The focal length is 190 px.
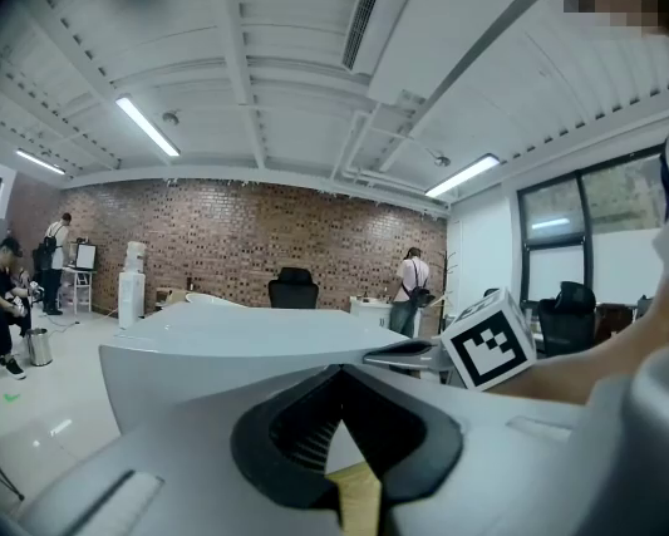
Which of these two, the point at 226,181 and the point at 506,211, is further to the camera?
the point at 226,181

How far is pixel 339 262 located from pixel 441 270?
2.001m

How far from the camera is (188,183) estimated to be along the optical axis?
8.527 feet

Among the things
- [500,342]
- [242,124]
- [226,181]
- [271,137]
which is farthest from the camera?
[226,181]

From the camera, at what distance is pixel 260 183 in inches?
111.13

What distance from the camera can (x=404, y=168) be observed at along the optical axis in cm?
272.8

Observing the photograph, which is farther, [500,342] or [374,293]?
[374,293]

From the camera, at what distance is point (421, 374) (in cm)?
17.6

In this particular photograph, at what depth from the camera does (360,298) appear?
295.6cm

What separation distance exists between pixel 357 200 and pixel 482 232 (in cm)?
215.7

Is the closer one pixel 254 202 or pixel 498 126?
pixel 498 126

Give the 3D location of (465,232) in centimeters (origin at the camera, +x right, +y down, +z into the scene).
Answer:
(230.9, -64.5, 292.1)

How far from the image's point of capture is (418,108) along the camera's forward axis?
1582mm

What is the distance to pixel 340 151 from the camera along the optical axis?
211.2cm

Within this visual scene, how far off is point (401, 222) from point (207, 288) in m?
3.371

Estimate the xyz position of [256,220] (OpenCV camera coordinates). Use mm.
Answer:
(-1198, -736, 2789)

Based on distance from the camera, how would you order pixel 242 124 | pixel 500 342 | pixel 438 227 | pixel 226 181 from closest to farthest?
pixel 500 342, pixel 242 124, pixel 226 181, pixel 438 227

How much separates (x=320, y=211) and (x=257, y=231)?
1.024 metres

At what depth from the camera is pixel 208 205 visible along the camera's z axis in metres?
2.657

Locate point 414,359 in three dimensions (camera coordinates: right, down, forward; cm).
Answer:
(9.0, 10.4, 19.0)

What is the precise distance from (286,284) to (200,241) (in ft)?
6.120

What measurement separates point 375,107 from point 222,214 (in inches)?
99.80

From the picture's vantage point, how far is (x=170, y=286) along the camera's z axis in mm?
2488
